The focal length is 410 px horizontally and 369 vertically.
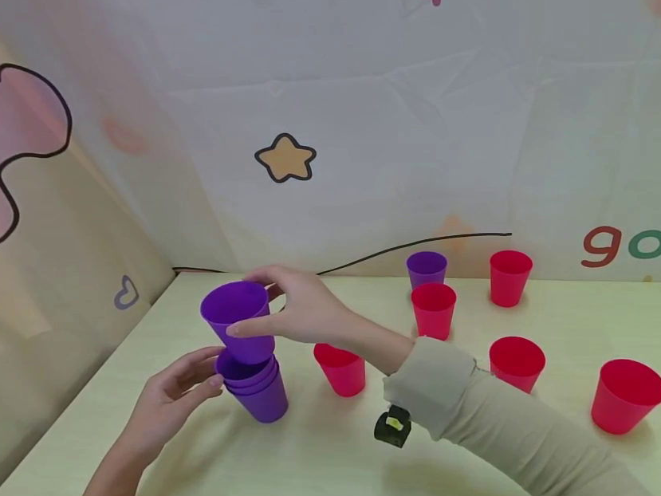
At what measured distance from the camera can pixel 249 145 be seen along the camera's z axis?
0.608 metres

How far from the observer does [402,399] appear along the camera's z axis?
1.062 feet

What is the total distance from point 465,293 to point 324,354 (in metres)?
0.276

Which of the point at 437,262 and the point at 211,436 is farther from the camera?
the point at 437,262

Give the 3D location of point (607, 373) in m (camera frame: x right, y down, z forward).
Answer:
(0.292, 0.148, 0.395)

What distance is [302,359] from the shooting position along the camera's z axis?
58.9cm

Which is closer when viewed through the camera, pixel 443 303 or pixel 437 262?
pixel 443 303

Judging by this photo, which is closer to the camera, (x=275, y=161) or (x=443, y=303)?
(x=443, y=303)

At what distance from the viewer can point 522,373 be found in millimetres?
414

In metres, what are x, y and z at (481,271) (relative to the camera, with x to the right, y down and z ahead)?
(0.249, 0.043, 0.645)

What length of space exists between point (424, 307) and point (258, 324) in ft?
0.848

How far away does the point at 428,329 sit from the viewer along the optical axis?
55.6 centimetres

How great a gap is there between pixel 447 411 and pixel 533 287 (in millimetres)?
406

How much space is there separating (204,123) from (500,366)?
1.742 feet

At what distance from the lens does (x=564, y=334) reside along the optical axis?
1.756 ft

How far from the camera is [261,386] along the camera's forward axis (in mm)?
462

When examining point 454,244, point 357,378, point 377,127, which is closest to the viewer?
point 357,378

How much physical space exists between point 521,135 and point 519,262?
0.197 metres

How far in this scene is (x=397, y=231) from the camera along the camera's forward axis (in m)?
0.654

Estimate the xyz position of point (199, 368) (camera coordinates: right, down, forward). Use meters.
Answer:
(-0.142, 0.148, 0.479)

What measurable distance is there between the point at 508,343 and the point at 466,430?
7.00 inches

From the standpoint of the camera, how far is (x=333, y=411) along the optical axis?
51.9 cm

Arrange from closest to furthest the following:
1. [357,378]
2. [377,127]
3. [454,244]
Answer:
[357,378], [377,127], [454,244]
